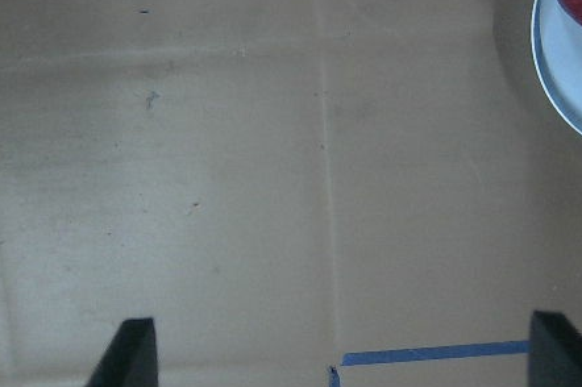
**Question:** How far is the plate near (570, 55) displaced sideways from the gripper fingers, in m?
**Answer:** 0.178 m to the right

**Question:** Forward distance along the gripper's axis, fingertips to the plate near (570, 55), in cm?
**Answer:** 27.0 cm

